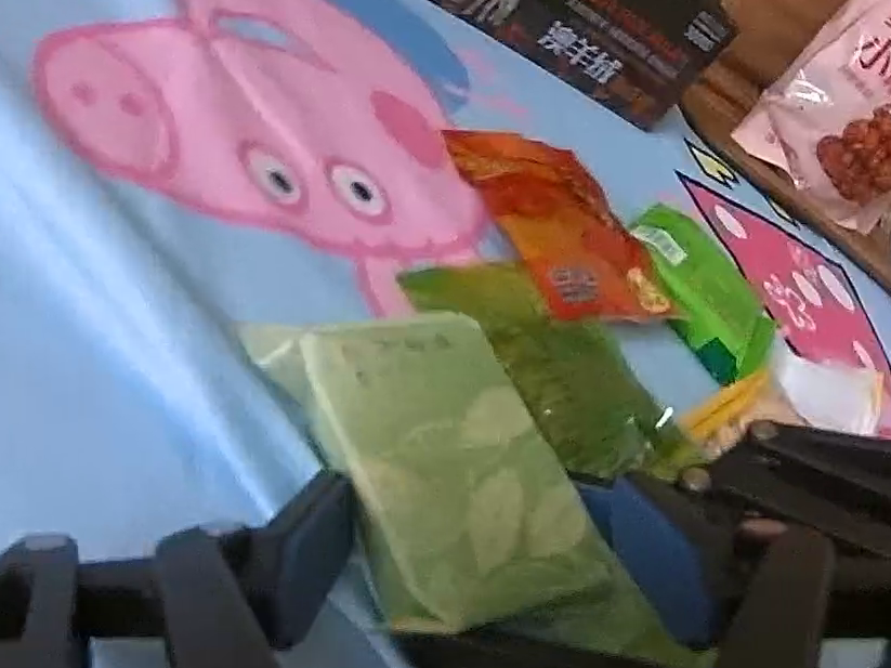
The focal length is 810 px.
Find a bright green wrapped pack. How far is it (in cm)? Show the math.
Position in the image: (702, 293)
Opposite edges: (644, 211), (755, 373)
Size in the image = √((755 − 644)² + (373 − 211)²) = 196 px
True size ≈ 7.9 cm
Depth = focal length × true size ÷ size in the image = 810 × 7.9 ÷ 196 = 32.6 cm
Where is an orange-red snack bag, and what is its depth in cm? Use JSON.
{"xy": [551, 231], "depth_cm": 26.4}
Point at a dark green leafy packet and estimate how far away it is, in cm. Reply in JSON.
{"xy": [563, 369], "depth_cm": 22.1}
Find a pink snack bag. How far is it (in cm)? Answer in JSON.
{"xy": [876, 88], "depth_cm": 53.7}
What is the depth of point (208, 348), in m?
0.148
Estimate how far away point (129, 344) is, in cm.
14.2
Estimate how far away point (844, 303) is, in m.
0.497
